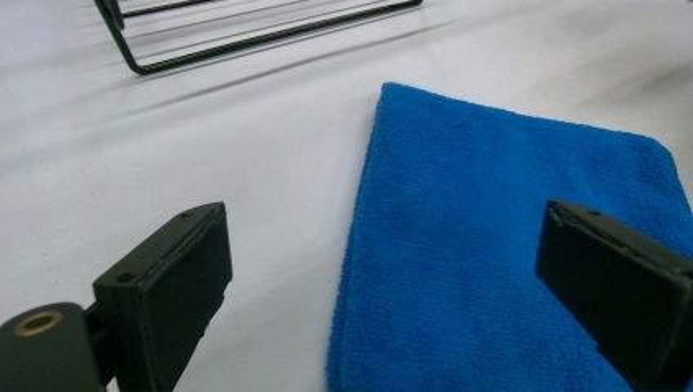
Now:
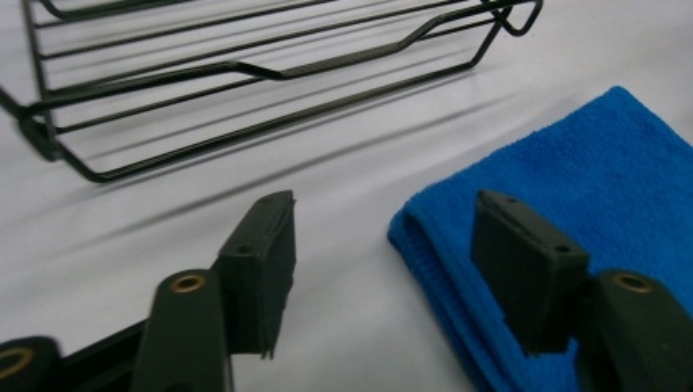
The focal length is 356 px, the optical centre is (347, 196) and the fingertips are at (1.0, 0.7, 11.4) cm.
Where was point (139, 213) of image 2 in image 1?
[172, 93]
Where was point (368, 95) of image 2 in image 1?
[340, 20]
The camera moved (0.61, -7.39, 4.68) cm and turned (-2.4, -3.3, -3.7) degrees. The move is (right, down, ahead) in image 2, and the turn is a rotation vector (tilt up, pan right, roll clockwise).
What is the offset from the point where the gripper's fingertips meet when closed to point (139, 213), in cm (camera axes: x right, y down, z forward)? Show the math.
Same point in image 1: (172, 93)
Lens distortion: small
With the camera's turn undone = (172, 93) rotated by (2.4, 3.3, 3.7) degrees = (202, 69)
Disparity in y = 69 − 213 = -144 px
Pixels from centre = 69 − 196 = -127 px
Depth = (focal length × move down − pixels from centre × move ahead) / disparity = (356 × (-7.39) − (-127) × 4.68) / (-144) = (-2630.84 − (-594.36)) / (-144) = -2036.48 / (-144) = 14.1 cm
Right of the camera = (x − centre x) × depth / focal length = (139 − 347) × 14.1 / 356 = -8.2 cm
Down from the camera = (y − centre y) × depth / focal length = (213 − 196) × 14.1 / 356 = 0.7 cm
From the fingertips = (right, down, depth) − fingertips = (-8.2, 0.7, 14.1) − (1.0, 0.7, 11.4) = (-9.2, 0.0, 2.7) cm
If I closed now, would that point be between the fingertips? no
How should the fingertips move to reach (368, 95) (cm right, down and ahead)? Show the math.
Same point in image 1: (340, 20)
Lens distortion: small
With the camera's turn undone = (340, 20) rotated by (2.4, 3.3, 3.7) degrees = (373, 1)
Disparity in y = 1 − 95 = -94 px
Pixels from centre = 1 − 196 = -195 px
Depth = (focal length × move down − pixels from centre × move ahead) / disparity = (356 × (-7.39) − (-195) × 4.68) / (-94) = (-2630.84 − (-912.6)) / (-94) = -1718.24 / (-94) = 18.3 cm
Right of the camera = (x − centre x) × depth / focal length = (368 − 347) × 18.3 / 356 = 1.1 cm
Down from the camera = (y − centre y) × depth / focal length = (95 − 196) × 18.3 / 356 = -5.2 cm
From the fingertips = (right, down, depth) − fingertips = (1.1, -5.2, 18.3) − (1.0, 0.7, 11.4) = (0.1, -5.9, 6.9) cm
If I closed now, would that point be between the fingertips? no
